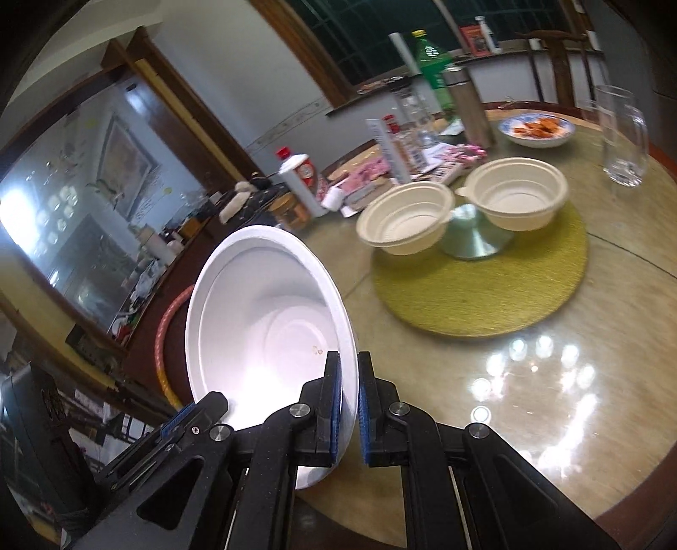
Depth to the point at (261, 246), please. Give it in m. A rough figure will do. About 0.14 meters from the camera.
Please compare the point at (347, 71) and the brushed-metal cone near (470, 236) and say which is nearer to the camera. The brushed-metal cone near (470, 236) is nearer.
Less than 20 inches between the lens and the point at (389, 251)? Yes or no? yes
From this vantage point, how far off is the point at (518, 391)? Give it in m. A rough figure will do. Maybe 0.20 meters.
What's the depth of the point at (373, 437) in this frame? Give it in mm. Somewhere near 70 millimeters.
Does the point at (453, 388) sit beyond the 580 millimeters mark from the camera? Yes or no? no
